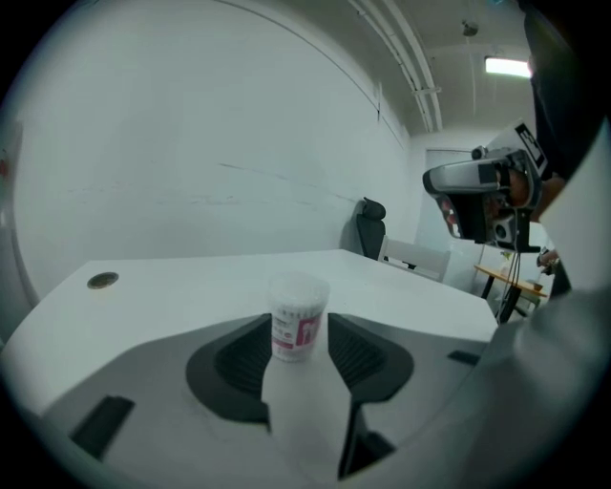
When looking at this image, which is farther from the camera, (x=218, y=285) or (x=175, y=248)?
(x=175, y=248)

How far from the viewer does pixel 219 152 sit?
0.471m

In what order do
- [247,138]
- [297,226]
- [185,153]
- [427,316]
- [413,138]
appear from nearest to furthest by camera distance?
[427,316] < [185,153] < [247,138] < [297,226] < [413,138]

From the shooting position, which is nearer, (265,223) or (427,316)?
(427,316)

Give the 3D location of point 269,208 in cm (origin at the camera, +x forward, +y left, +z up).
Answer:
(68.2, 17.4, 17.5)

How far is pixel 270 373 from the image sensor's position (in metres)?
0.118

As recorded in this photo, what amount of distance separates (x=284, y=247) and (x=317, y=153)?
598mm

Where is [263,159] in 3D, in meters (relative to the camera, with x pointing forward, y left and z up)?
(0.595, 0.195, 0.395)

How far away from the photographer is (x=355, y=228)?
123.4cm

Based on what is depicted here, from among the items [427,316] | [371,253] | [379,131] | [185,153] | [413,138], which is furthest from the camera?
[413,138]

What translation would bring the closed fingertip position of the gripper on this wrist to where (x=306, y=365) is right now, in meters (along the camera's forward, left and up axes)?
(0.025, 0.006, -0.083)

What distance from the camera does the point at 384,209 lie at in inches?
48.94

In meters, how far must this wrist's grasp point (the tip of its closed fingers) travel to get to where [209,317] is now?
0.150

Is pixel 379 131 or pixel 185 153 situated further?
pixel 379 131

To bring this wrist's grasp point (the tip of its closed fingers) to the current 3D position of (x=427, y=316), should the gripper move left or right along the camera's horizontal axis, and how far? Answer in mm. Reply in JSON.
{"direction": "right", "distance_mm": 236}

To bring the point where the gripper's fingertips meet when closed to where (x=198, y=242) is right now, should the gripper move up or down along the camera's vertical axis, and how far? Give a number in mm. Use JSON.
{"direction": "up", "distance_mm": 63}

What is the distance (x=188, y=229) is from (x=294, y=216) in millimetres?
516

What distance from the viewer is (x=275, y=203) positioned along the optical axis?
2.279 feet

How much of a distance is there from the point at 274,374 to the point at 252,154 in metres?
0.725

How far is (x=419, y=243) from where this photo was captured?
205.4 centimetres

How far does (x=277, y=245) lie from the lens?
0.758 m

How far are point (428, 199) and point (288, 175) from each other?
2.435 meters

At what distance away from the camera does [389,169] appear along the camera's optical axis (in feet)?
4.887

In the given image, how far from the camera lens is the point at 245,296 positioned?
0.222 m

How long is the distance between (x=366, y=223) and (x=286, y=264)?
0.916m

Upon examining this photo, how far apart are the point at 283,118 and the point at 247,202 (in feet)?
1.561

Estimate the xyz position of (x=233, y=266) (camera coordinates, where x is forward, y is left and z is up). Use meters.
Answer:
(0.318, 0.170, -0.053)
